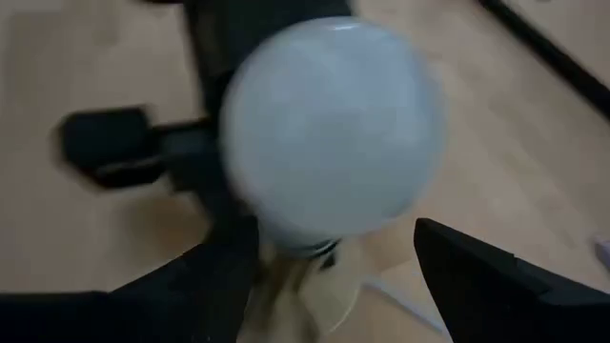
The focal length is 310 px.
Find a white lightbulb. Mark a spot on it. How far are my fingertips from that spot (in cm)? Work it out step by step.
Where the fingertips would meet: at (336, 226), depth ~ 10.9 cm
White lightbulb: at (334, 120), depth ~ 7.4 cm
Forward = object depth - fingertip depth = 7.4 - 10.9 = -3.5 cm
Right of the fingertips ~ -0.4 cm
Down from the fingertips ~ -3.1 cm
Straight-line distance = sqrt(forward**2 + right**2 + down**2) = sqrt((-3.5)**2 + (-0.4)**2 + (-3.1)**2) = 4.7 cm
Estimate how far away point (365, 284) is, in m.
0.203
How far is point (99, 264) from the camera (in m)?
0.180
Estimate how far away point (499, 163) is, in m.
0.288
